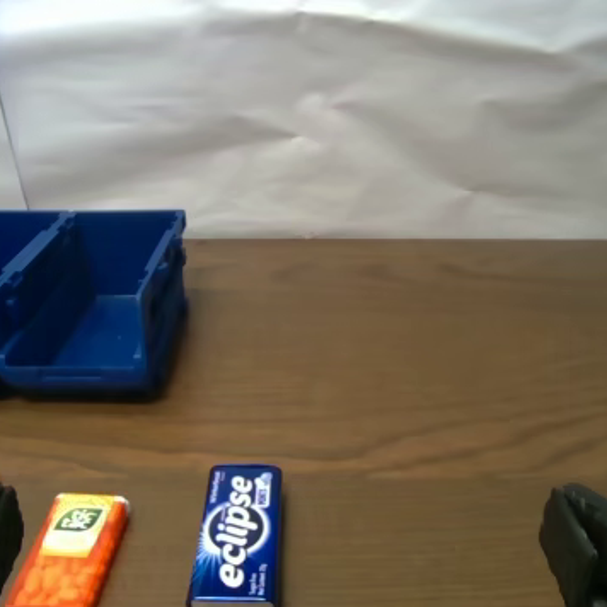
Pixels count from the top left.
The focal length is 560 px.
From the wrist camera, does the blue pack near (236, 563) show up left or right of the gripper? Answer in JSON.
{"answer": "left"}

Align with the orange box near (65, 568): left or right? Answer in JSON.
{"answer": "left"}

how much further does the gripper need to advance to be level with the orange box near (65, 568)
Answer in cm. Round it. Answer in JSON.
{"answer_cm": 9}

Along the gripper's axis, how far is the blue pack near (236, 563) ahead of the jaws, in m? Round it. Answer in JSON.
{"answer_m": 0.09}

